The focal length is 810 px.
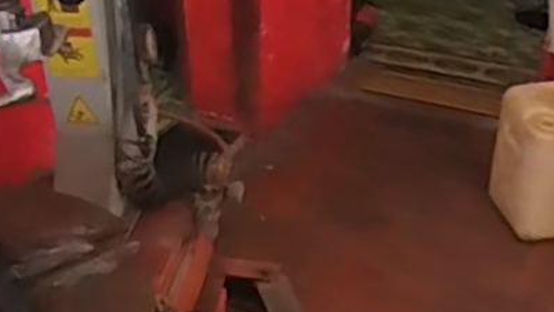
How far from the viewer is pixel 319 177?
2.514 meters

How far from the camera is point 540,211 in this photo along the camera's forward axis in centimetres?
222.6

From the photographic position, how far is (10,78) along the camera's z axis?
2.599 feet

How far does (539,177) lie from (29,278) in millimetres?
1524

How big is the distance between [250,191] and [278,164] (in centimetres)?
18.0

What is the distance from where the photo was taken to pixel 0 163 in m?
1.773

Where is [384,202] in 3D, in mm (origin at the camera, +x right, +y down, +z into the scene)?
(321, 139, 2448)

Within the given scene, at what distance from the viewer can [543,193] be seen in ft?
7.222

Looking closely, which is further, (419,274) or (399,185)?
(399,185)

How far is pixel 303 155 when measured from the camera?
260.4 centimetres

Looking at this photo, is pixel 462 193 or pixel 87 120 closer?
pixel 87 120

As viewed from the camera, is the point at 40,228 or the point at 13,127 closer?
the point at 40,228

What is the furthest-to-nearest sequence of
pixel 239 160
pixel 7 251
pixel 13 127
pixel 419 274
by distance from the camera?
1. pixel 239 160
2. pixel 419 274
3. pixel 13 127
4. pixel 7 251

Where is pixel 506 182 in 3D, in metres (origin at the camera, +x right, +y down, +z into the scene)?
(0.630, 0.075, 2.271)

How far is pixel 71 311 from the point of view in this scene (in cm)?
101.3

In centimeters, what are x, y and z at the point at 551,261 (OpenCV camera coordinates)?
(74.9, 28.9, 225.5)

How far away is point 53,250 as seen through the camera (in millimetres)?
1085

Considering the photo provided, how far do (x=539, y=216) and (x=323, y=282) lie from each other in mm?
616

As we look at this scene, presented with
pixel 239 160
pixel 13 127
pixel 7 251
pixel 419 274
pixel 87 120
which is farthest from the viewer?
pixel 239 160

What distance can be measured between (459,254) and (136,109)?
3.924ft

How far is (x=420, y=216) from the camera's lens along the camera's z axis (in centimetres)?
240.9

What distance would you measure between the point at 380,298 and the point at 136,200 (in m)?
0.907

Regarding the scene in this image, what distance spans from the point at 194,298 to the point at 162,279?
0.218m
